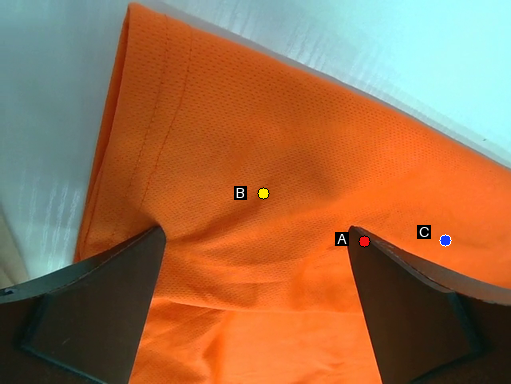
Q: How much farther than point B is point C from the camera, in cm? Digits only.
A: 6.0
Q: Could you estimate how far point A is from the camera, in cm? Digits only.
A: 12.8
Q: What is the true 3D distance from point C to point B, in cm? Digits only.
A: 13.9
